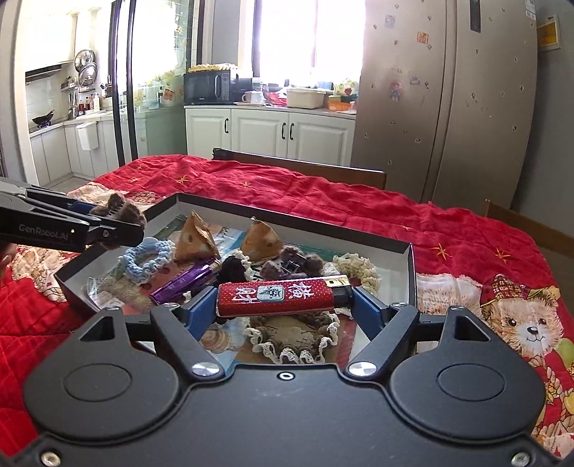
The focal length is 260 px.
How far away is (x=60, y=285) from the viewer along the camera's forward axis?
0.626ft

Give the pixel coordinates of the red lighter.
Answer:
[276,294]

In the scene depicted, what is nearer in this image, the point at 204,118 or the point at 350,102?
the point at 350,102

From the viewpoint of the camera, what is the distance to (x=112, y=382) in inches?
1.69

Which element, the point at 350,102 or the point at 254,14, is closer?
the point at 350,102

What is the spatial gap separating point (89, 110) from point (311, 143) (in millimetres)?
3093

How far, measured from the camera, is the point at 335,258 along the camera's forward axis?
26.8 cm

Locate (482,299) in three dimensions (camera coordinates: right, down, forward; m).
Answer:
(0.228, 0.085, 0.239)

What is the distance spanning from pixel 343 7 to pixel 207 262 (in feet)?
7.180

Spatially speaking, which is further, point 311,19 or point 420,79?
point 311,19

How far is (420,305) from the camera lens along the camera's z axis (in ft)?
0.789

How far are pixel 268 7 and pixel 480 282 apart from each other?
8.049 feet

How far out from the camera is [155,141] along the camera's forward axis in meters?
1.945

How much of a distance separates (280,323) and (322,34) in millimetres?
2192

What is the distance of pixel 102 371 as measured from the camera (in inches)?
1.79

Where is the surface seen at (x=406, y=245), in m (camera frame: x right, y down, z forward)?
(0.134, 0.022, 0.275)

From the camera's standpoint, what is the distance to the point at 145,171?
0.547 meters

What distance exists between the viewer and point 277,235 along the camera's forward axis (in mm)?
324
